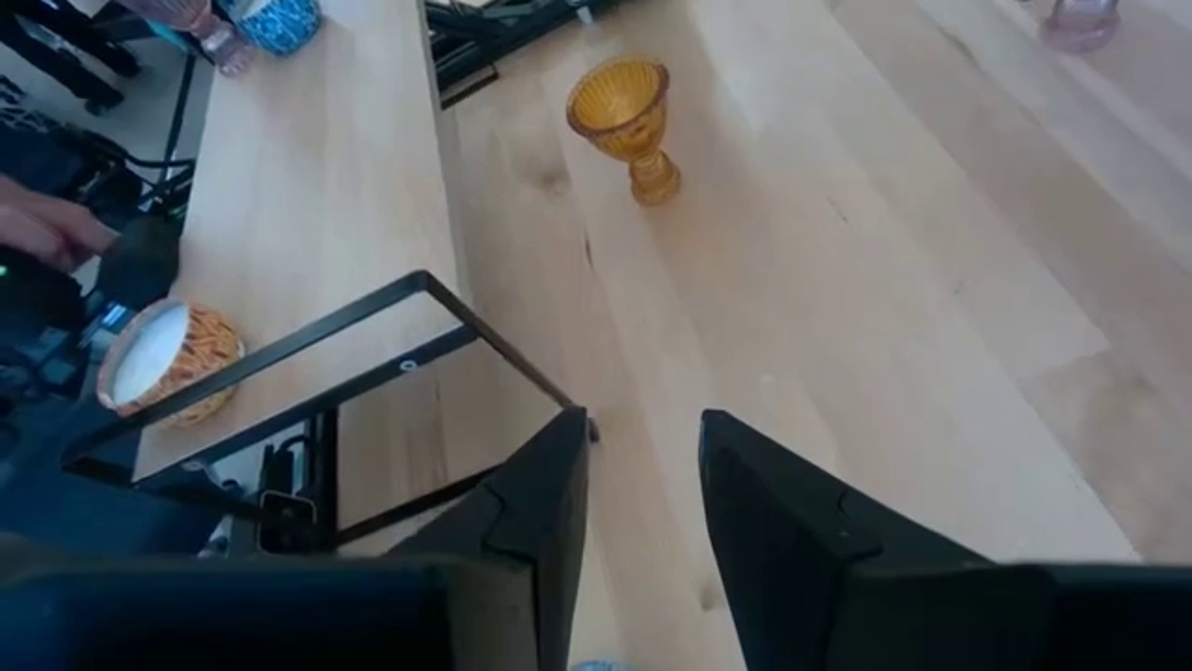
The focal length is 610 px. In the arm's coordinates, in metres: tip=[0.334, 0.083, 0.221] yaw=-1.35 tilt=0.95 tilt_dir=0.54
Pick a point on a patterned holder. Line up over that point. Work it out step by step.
Patterned holder: pixel (209, 347)
Spot straight below the gripper: (806, 590)
Error right in the picture ≈ -0.238 m
Error up in the picture ≈ 0.099 m
Picture right, in the arm's axes = (cos(yaw), sin(yaw)) = (cos(-1.35), sin(-1.35)) = (0.219, -0.976)
Picture up, in the arm's axes = (-sin(yaw), cos(yaw)) = (0.976, 0.219)
Move = error right · picture right + error up · picture up = -0.238 · (0.219, -0.976) + 0.099 · (0.976, 0.219) = (0.045, 0.254) m
Goal = tip + move = (0.334, 0.083) + (0.045, 0.254) = (0.379, 0.337) m
Length of the move = √(0.045² + 0.254²) = 0.258 m
Lined up already (within 0.02 m)? 0.258 ≥ 0.02, so no
